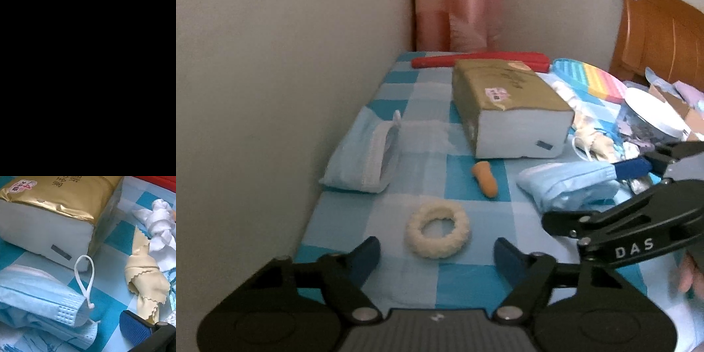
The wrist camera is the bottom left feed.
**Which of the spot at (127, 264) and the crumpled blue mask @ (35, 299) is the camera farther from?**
the spot at (127, 264)

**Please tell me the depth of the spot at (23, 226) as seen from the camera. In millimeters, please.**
164 mm

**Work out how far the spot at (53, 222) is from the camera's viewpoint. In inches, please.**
5.9 in

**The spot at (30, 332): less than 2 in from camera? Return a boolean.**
false

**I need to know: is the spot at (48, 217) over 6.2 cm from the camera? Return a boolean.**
true

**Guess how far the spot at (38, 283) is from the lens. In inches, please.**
5.1 in

